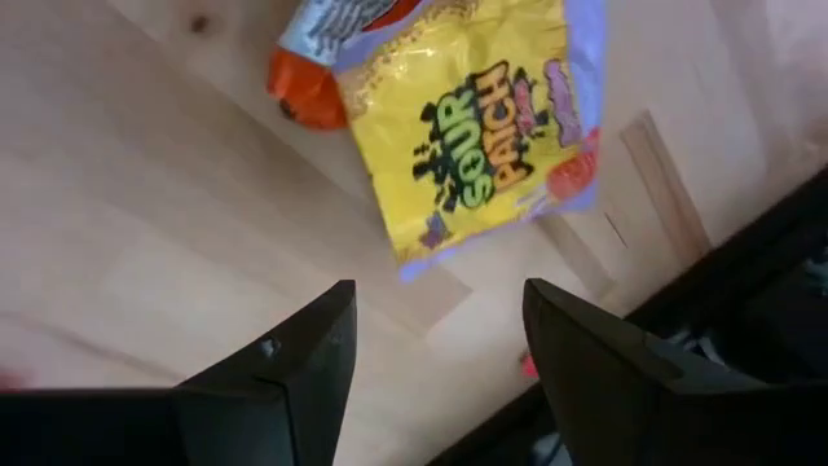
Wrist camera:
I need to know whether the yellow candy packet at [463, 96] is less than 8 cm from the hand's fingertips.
yep
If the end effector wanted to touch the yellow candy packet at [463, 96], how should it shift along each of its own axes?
0.3 cm to the right, then 5.0 cm up, then 1.6 cm forward
